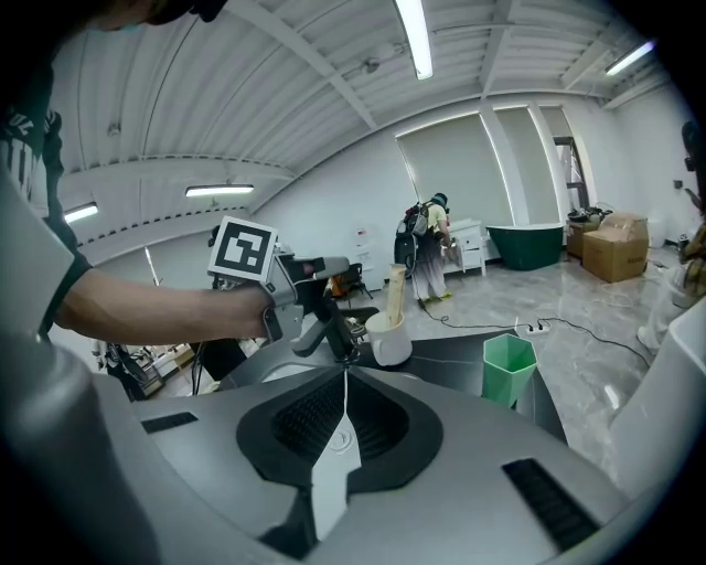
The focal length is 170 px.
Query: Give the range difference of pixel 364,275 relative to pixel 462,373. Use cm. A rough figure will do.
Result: ~282 cm.
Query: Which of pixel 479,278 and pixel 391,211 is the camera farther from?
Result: Pixel 391,211.
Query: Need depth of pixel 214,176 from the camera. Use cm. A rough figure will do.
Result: ~178 cm.
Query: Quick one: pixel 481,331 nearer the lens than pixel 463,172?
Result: Yes.
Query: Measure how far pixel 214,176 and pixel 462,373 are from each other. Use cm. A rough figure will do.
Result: ~317 cm.
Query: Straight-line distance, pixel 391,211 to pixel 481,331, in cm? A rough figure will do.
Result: ~236 cm.
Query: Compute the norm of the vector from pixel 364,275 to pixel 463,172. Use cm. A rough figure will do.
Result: ~251 cm.
